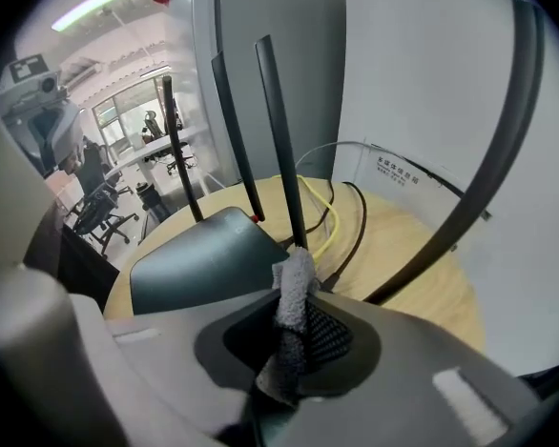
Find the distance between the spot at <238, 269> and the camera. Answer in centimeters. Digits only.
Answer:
13.5
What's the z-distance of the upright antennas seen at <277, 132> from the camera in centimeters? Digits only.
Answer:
9.1
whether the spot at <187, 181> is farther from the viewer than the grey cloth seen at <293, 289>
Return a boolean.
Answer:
True
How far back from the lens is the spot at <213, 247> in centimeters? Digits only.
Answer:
15.5
